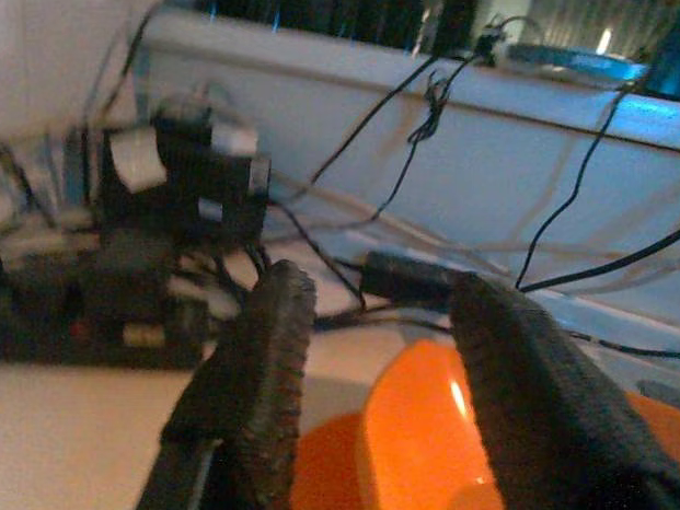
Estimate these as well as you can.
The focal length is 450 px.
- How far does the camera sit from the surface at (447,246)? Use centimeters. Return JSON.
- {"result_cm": 50}
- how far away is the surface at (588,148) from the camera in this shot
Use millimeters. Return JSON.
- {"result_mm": 420}
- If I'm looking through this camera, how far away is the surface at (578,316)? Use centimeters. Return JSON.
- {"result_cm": 47}
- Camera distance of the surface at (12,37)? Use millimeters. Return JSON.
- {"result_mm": 445}
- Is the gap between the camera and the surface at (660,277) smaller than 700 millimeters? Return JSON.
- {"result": true}
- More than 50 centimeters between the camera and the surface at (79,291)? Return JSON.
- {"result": false}
